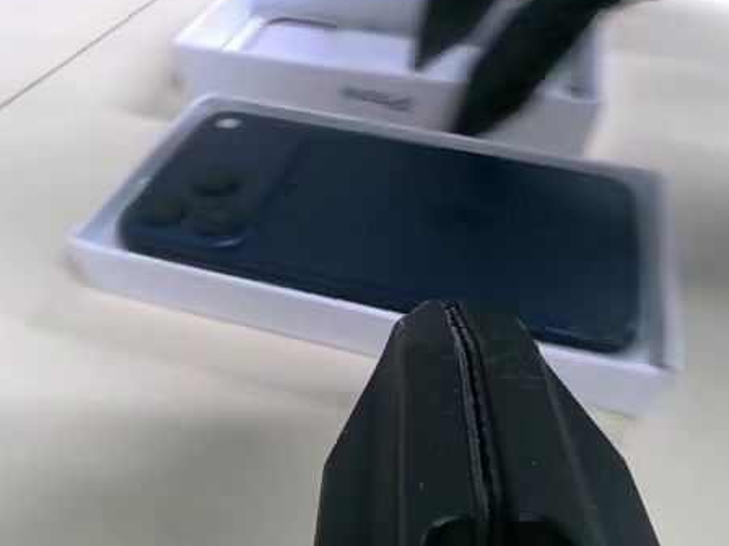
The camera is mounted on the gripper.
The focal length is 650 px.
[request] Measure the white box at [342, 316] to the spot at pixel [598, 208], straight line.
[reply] around 9.1 cm
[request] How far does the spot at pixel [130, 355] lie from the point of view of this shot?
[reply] around 18.5 cm
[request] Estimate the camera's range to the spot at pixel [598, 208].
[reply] around 20.3 cm
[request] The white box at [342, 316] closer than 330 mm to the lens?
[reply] yes
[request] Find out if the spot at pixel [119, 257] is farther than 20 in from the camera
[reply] no
